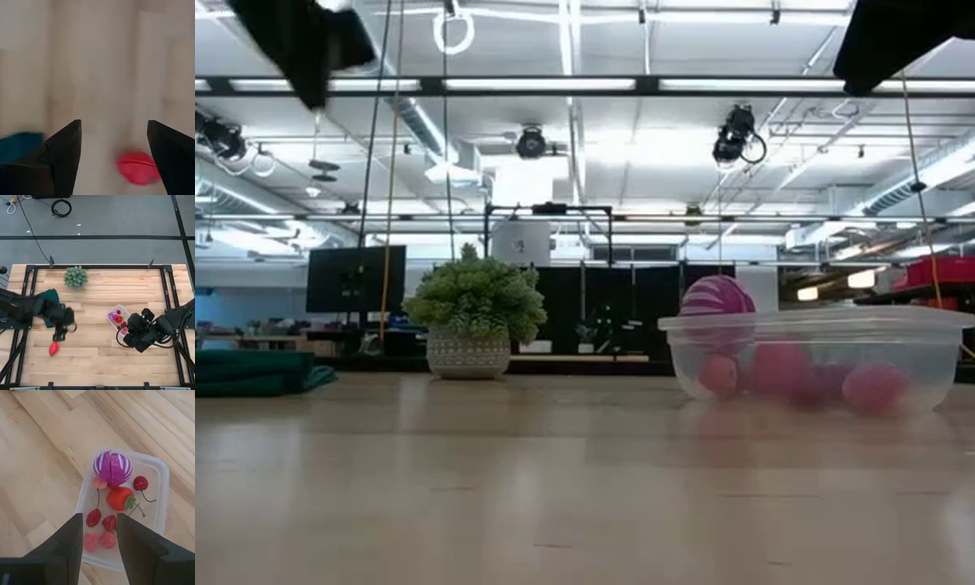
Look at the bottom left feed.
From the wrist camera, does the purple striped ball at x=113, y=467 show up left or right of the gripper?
right
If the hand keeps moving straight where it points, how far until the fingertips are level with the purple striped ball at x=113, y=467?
approximately 13.8 cm
